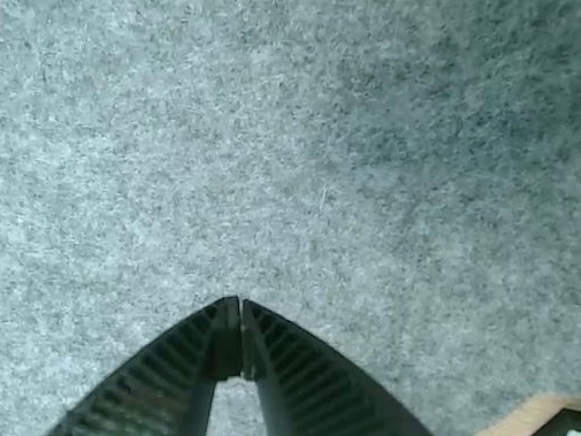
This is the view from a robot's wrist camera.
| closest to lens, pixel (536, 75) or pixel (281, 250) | pixel (536, 75) |
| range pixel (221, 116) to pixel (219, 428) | 12.7 cm |
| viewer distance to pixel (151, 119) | 18.3 cm |
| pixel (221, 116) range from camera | 17.9 cm |
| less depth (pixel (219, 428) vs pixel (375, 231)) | pixel (375, 231) |
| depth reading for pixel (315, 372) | 10.3 cm |
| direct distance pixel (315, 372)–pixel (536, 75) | 11.9 cm |
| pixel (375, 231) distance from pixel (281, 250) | 3.4 cm |
